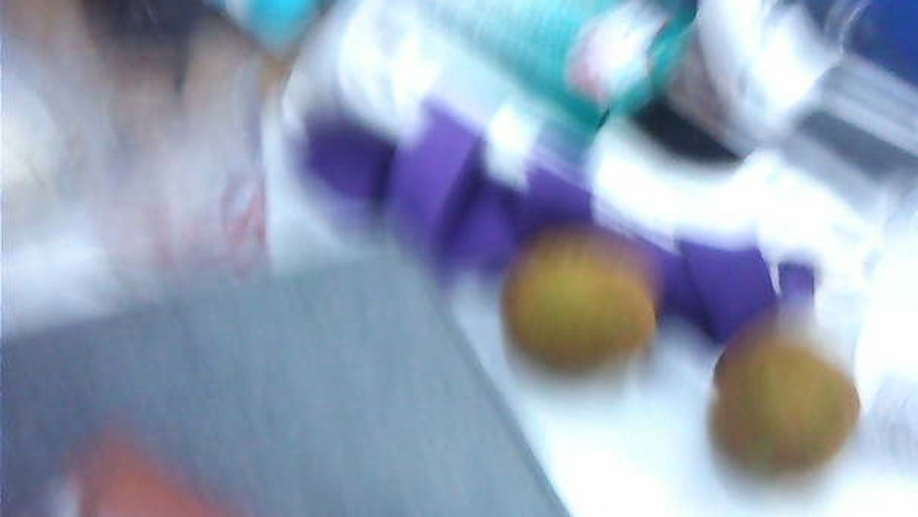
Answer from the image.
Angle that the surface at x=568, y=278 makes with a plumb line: 68 degrees
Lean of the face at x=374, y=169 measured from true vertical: 43 degrees
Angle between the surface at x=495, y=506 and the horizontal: 3 degrees
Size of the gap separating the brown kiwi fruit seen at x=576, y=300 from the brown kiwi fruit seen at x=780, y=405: 0.036 meters
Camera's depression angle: 44 degrees
